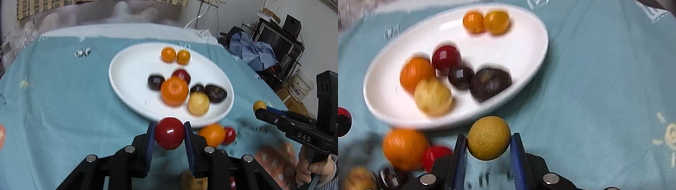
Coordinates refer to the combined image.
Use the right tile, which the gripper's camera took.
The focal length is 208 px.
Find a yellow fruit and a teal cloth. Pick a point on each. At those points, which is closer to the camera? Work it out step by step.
Yellow fruit: pixel (489, 138), depth ≈ 11.2 cm
Teal cloth: pixel (611, 76), depth ≈ 18.7 cm
Depths: 11.2 < 18.7
Closer to the camera: yellow fruit
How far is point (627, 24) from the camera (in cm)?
23.2
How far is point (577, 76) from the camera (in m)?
0.207
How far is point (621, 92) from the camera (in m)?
0.169
